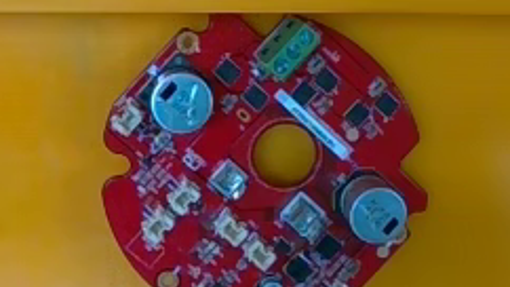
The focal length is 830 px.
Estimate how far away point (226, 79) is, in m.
0.233
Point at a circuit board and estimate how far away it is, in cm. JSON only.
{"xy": [264, 167], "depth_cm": 24.4}
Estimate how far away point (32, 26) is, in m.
0.233
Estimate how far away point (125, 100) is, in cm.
23.0
